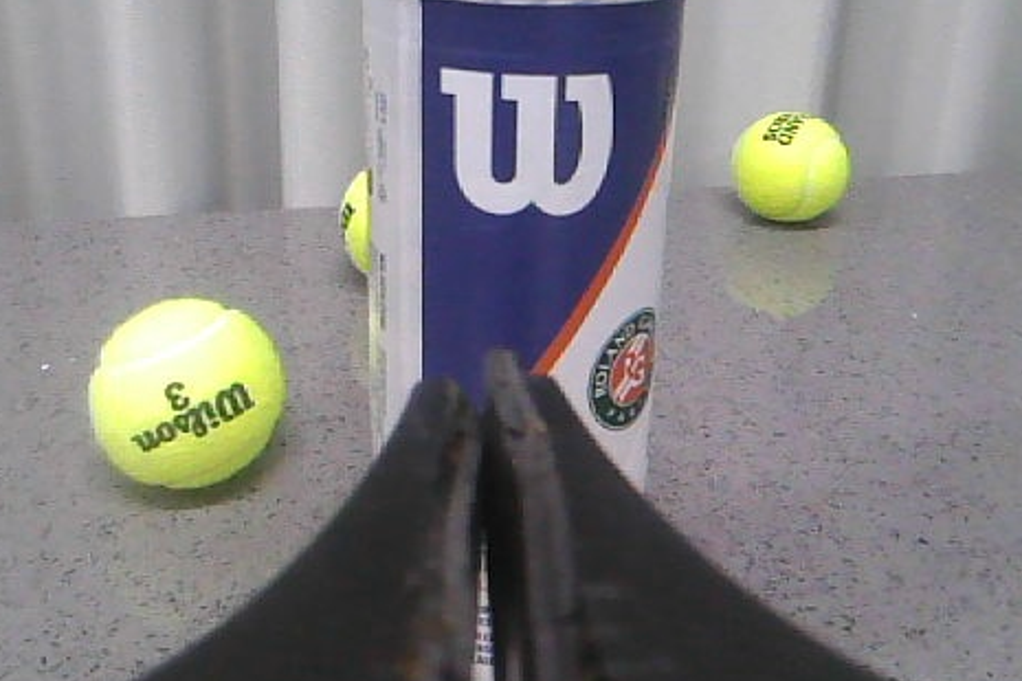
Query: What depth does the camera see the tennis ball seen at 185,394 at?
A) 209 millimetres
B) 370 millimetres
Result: B)
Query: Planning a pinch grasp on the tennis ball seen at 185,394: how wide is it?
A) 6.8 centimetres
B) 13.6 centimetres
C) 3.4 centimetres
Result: A)
